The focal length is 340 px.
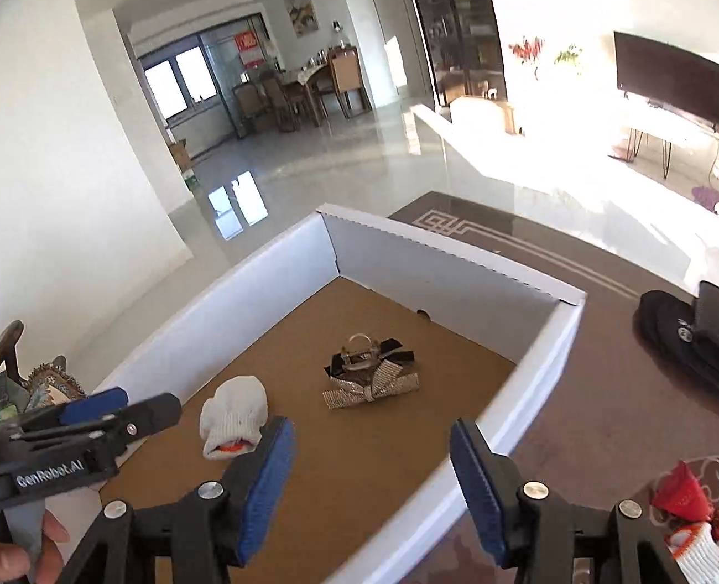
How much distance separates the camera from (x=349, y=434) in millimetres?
260

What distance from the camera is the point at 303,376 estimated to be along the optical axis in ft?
1.043

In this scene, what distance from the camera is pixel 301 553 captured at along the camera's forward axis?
19.1 cm

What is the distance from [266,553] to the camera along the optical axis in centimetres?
19.4

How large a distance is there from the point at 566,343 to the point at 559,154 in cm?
231.7

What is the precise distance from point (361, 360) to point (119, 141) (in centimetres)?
189.9

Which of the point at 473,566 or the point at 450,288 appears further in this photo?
the point at 450,288

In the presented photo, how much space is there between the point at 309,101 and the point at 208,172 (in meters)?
1.457

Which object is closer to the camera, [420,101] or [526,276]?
[526,276]

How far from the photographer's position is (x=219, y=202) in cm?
260.5

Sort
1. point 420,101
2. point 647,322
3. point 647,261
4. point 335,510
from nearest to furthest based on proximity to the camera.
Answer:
point 335,510 → point 647,322 → point 647,261 → point 420,101

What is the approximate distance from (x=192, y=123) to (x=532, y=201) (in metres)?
4.731

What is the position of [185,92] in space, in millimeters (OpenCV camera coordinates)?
(-2546, -3039, 3907)

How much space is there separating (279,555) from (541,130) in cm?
280.3

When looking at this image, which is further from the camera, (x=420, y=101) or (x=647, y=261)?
(x=420, y=101)

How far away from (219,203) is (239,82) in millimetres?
3066

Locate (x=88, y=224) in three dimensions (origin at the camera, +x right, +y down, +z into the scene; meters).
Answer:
(-1.477, -0.427, 1.402)

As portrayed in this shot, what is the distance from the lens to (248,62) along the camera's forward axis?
4.140 metres

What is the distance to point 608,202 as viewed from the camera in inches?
54.26

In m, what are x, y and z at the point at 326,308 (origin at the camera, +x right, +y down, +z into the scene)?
(-0.037, 0.018, 0.383)

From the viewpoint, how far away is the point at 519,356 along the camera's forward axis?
0.863ft

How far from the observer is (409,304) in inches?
13.73

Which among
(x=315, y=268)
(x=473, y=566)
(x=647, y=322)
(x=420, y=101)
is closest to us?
(x=473, y=566)
